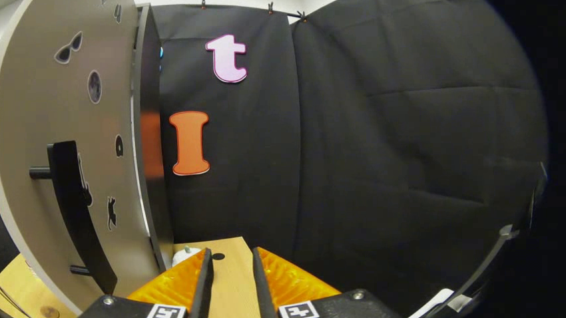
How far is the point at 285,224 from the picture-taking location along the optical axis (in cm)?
108.8

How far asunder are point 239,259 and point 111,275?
744mm

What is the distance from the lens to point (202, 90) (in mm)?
836

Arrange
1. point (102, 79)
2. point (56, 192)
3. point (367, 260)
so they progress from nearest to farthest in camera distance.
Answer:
point (56, 192), point (102, 79), point (367, 260)

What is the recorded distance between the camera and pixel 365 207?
77.5 cm

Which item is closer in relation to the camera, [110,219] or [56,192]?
[56,192]

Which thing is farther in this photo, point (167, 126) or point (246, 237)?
point (246, 237)

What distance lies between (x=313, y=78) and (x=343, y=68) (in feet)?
0.670

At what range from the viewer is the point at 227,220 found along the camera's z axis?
958 millimetres

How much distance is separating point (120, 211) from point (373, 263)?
858mm

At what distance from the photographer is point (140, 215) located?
1.134 ft

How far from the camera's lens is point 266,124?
0.981m

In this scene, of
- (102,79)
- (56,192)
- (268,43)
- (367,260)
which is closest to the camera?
(56,192)

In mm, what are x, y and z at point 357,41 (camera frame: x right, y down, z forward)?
(361, -551, 743)

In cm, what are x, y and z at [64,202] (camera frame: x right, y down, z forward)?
(-12.0, 3.1, 6.9)

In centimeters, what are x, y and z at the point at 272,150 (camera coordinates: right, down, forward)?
(-5.1, -4.8, 100.6)

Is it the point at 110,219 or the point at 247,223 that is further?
the point at 247,223

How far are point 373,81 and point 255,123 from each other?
22.19 inches

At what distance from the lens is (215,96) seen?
0.866 m

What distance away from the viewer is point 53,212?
0.079 meters

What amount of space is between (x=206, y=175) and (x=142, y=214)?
20.38 inches

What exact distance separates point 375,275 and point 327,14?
53.39 inches

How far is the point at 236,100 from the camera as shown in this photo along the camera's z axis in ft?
2.997
